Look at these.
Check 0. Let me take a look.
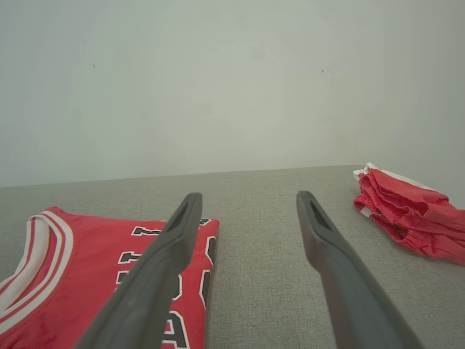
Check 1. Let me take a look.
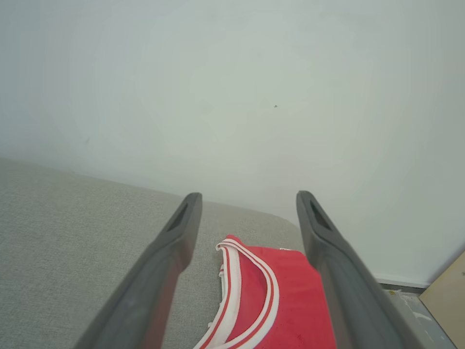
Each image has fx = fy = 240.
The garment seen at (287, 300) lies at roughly 9.9 inches from the camera.
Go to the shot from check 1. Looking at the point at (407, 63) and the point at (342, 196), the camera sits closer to the point at (407, 63).
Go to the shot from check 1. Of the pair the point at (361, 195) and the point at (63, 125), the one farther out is the point at (361, 195).
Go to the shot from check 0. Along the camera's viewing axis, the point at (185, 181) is 19.3 inches out.
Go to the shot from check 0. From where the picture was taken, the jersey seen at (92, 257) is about 9.7 inches away.
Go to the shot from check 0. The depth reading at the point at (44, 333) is 7.8 inches.
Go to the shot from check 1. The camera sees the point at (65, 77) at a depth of 20.1 inches.
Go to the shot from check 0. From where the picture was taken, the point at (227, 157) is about 27.5 inches away.
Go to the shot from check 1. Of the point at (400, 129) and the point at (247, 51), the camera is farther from the point at (400, 129).
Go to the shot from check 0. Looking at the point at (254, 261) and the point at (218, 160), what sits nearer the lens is the point at (254, 261).
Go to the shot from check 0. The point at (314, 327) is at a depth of 7.6 inches.
